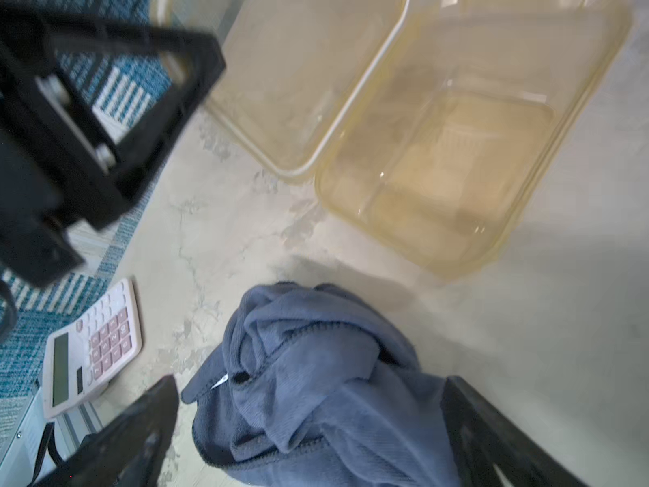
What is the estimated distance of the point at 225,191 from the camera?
35.8 cm

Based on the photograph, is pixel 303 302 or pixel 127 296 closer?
pixel 303 302

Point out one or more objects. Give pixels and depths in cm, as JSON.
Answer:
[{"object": "bunched blue cloth", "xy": [326, 337], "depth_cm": 16.4}]

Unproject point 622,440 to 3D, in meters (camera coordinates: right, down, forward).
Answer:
(0.152, 0.094, 0.148)

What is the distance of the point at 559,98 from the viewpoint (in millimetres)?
209

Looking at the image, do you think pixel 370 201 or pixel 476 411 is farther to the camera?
pixel 370 201

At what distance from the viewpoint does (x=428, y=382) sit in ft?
0.529

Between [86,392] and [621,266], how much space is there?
0.524m

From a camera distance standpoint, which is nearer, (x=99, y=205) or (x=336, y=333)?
(x=99, y=205)

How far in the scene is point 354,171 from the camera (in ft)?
0.895

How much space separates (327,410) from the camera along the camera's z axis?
150 millimetres

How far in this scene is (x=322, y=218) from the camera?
0.273 m

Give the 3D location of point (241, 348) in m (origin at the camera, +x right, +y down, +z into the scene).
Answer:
(-0.063, 0.073, 0.203)

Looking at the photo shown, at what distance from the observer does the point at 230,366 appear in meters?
0.208

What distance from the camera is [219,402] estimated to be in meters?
0.231

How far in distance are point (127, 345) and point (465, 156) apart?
423mm

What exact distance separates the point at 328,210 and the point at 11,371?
575mm

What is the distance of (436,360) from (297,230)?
163 mm
